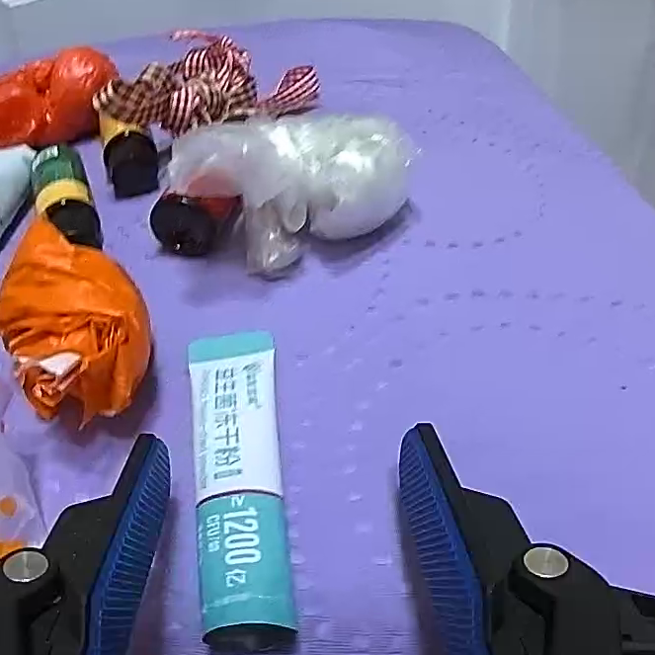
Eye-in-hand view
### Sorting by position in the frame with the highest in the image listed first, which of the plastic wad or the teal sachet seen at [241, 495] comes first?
the plastic wad

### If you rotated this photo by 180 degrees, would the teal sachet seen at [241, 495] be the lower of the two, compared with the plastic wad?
no

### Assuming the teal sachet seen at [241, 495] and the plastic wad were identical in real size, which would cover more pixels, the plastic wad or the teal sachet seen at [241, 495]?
the teal sachet

